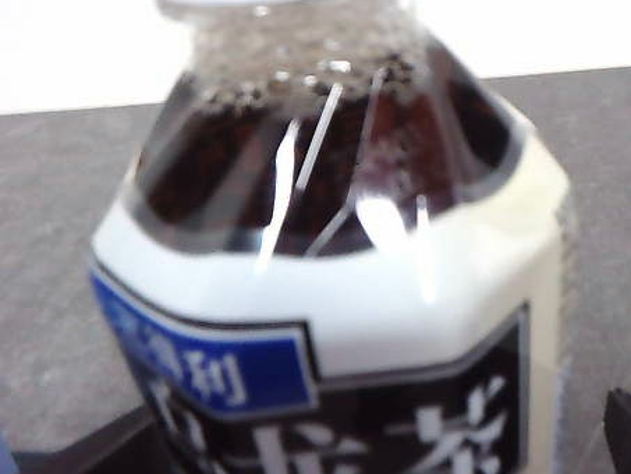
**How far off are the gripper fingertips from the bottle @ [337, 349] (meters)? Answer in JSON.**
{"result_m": 0.067}

